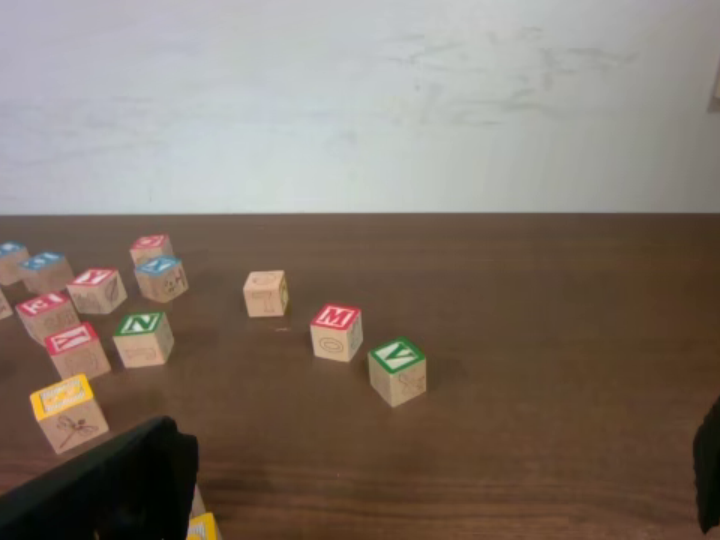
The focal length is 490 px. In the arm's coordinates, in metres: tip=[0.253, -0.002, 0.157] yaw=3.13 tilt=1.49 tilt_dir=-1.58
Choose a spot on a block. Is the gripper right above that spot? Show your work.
Block: at (69, 417)
Going straight down, the gripper lands: below the picture
Gap right in the picture ≈ -0.224 m
Gap up in the picture ≈ 0.149 m
Picture right, in the arm's axes = (cos(yaw), sin(yaw)) = (cos(3.13), sin(3.13)) = (-1.000, 0.012)
Picture up, in the arm's axes = (-sin(yaw), cos(yaw)) = (-0.012, -1.000)
Move = gap right · picture right + gap up · picture up = -0.224 · (-1.000, 0.012) + 0.149 · (-0.012, -1.000) = (0.222, -0.152) m
Target = tip + move = (0.253, -0.002) + (0.222, -0.152) = (0.475, -0.154) m
Length of the move = √(0.222² + (-0.152)²) = 0.269 m
Lined up (within 0.02 m)? 0.269 ≥ 0.02, so no
